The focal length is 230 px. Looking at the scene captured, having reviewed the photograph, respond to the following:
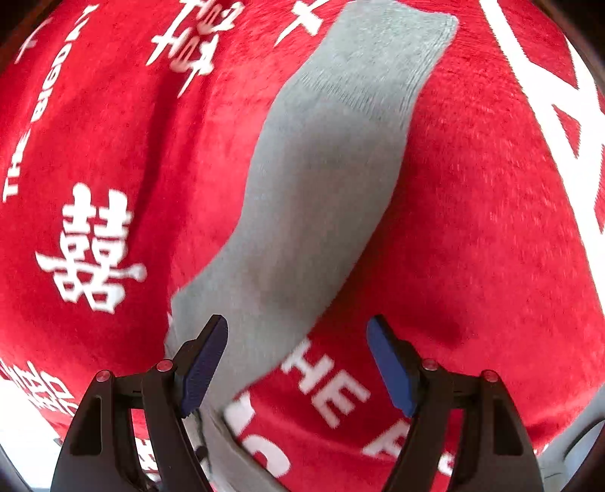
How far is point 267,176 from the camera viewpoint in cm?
16.5

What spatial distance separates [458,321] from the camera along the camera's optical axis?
0.090 metres

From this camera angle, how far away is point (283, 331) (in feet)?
0.517

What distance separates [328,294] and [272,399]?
0.100 m

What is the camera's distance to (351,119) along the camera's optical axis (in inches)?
4.68

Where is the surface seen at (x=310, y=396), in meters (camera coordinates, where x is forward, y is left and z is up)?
(0.138, -0.009, -0.093)

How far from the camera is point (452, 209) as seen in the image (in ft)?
0.298

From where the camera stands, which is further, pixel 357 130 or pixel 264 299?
pixel 264 299

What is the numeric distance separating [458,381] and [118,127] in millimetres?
372

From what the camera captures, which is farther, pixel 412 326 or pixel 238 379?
pixel 238 379

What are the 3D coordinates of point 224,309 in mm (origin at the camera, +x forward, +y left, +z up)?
(207, 68, -48)

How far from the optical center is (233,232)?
200 mm

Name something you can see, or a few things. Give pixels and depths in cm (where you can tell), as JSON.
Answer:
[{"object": "white double-happiness character", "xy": [90, 249]}, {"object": "blanket", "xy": [472, 226], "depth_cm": 8.5}, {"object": "grey sleeve", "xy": [324, 181], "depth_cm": 13.4}]

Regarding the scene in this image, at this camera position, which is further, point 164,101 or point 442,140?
point 164,101

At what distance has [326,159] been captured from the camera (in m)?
0.133

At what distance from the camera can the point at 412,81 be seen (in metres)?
0.091

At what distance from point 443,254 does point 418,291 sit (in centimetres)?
2.2

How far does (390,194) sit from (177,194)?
270 millimetres
